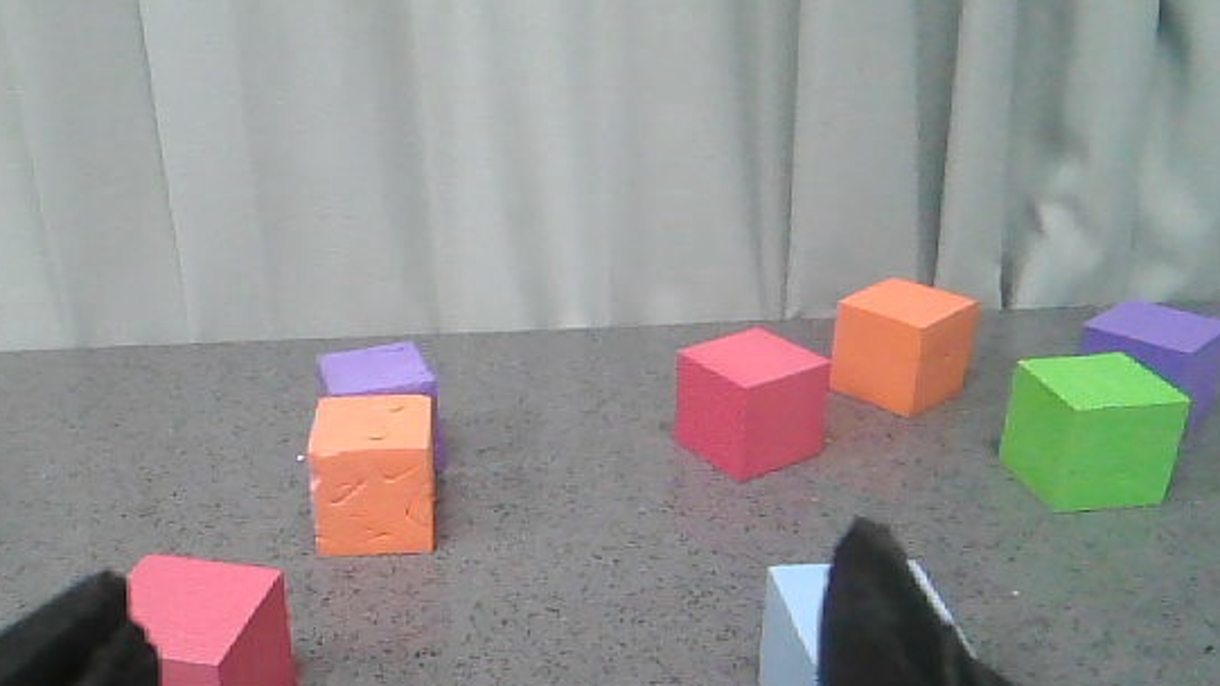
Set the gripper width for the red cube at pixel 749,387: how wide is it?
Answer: 8.2 cm.
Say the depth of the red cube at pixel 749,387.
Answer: 59.6 cm.
